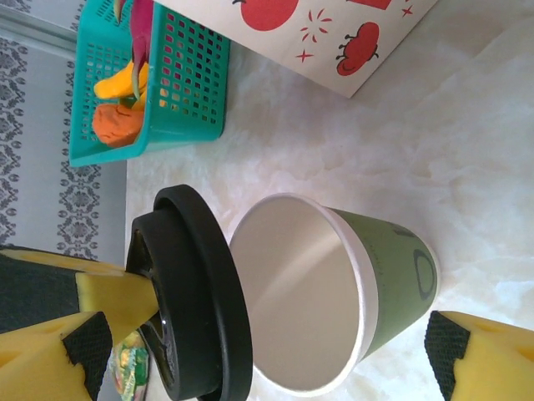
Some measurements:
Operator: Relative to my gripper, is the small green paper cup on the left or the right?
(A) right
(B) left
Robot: A
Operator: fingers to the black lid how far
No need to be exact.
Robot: 23 millimeters.
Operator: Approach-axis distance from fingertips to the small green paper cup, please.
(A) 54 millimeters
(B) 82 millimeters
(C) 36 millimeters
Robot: B
